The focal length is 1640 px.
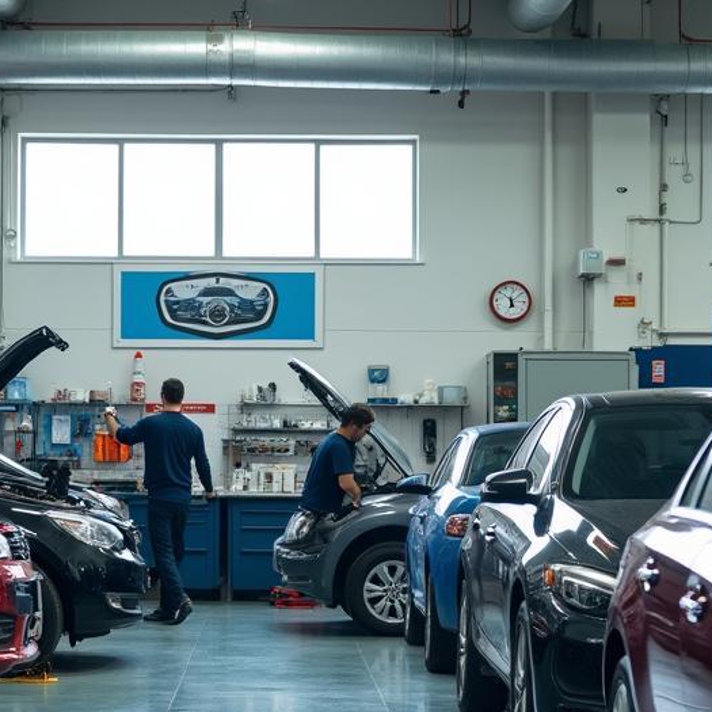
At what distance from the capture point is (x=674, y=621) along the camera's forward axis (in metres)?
3.82

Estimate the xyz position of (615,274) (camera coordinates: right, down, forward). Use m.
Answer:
(2.65, -0.82, 17.08)

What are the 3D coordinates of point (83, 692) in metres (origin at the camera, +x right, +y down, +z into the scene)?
(-1.48, 1.83, 8.75)

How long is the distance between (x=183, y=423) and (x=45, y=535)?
3.58 meters

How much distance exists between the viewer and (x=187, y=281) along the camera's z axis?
17034mm

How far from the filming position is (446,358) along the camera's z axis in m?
17.1

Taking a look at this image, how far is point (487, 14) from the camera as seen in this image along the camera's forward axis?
1744 centimetres

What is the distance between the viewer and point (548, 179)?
17.2 metres

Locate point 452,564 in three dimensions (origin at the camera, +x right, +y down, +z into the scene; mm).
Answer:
(521, 1129, 8842)

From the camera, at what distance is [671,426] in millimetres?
6592

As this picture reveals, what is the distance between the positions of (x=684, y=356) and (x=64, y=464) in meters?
7.74

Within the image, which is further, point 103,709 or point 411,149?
point 411,149

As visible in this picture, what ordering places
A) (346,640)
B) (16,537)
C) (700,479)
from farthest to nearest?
(346,640) → (16,537) → (700,479)

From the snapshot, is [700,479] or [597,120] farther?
[597,120]

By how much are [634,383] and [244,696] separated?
835 cm

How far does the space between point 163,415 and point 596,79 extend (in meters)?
6.15

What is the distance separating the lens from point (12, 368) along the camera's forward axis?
7709 mm

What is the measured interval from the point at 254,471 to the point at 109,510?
5.86m

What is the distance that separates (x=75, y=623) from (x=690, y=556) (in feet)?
18.7

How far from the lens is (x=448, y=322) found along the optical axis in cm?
1712

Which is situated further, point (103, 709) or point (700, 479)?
point (103, 709)

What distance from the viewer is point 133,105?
17.1m

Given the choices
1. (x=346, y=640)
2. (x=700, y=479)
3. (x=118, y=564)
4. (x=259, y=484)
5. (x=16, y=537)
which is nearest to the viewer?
(x=700, y=479)
